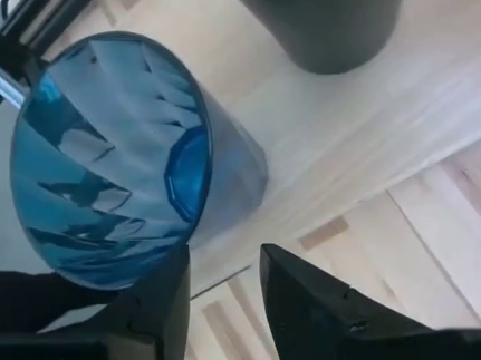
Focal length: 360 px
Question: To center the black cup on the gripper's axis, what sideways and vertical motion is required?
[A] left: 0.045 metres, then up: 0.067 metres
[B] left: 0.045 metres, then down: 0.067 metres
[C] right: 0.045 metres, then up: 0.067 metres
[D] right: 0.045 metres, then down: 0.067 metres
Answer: [C]

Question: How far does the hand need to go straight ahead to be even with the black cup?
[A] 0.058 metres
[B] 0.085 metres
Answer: [A]

